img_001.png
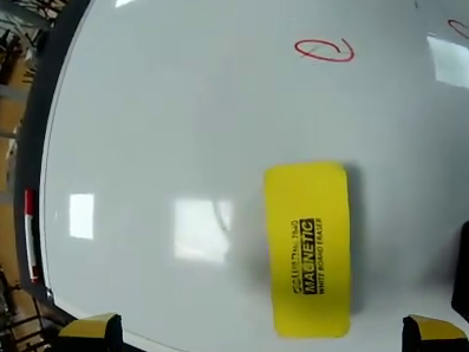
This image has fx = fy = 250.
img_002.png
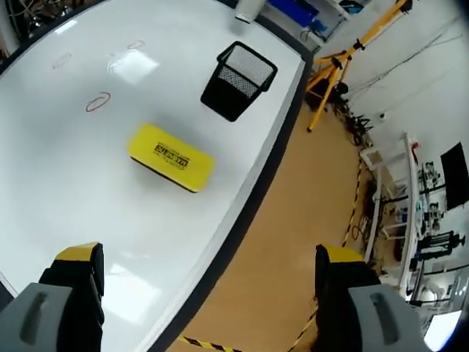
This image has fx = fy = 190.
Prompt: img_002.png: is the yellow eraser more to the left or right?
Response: left

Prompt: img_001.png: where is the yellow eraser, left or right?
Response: right

